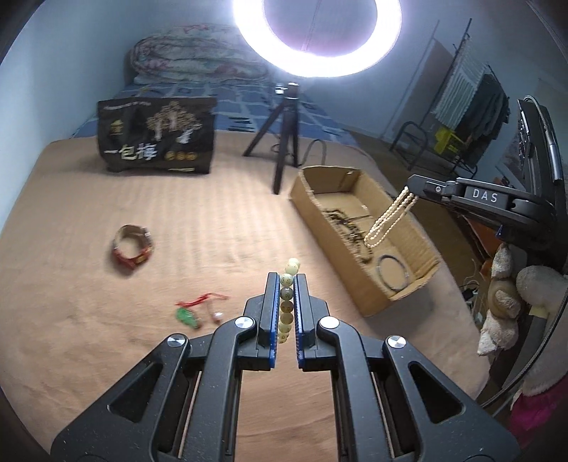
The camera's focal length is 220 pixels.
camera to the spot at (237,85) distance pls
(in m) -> Around 0.917 m.
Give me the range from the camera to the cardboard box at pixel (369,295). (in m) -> Maybe 0.251 m.
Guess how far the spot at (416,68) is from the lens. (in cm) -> The spot at (416,68) sits about 139.9 cm away.
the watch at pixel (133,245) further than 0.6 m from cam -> No.
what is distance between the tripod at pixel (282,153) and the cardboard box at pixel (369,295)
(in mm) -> roughly 278 mm
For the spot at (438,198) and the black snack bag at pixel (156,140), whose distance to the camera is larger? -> It's the black snack bag at pixel (156,140).
